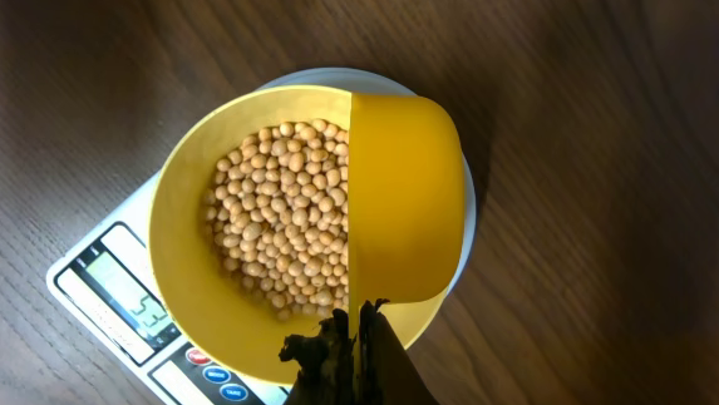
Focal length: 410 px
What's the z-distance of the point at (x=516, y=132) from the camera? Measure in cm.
about 24.7 cm
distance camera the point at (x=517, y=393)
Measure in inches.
about 10.8 in
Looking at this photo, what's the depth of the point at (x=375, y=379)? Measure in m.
about 0.067 m
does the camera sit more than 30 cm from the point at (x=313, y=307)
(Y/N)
N
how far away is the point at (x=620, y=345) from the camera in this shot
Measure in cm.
about 27.9 cm
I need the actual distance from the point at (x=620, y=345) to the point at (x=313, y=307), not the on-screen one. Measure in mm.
about 218 mm
